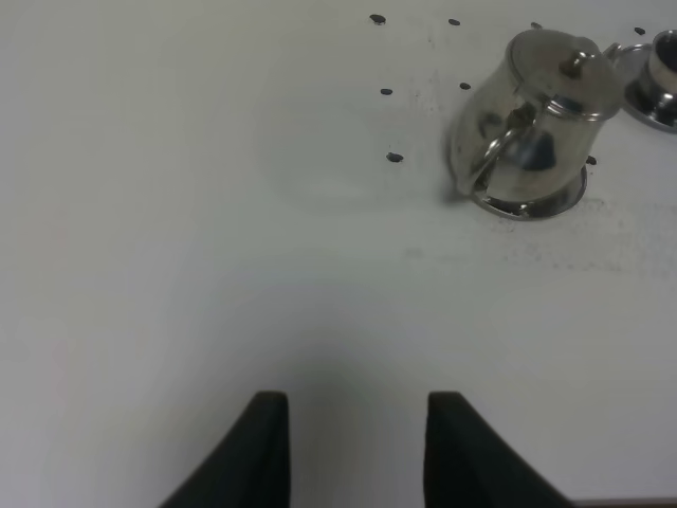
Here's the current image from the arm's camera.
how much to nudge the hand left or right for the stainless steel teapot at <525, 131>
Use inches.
To be in line with the stainless steel teapot at <525, 131>, the fingertips should slide 4.1 inches right.
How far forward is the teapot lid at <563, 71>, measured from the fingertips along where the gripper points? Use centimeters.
Measured along the approach axis, the fingertips are short of the teapot lid at <563, 71> by 27.1 centimeters.
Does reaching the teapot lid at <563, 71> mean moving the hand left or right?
Relative to the gripper, the teapot lid at <563, 71> is on the right.
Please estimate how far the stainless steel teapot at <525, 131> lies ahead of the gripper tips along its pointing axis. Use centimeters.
Counting only the direction the gripper points, the stainless steel teapot at <525, 131> is ahead of the jaw tips by 26.8 centimeters.
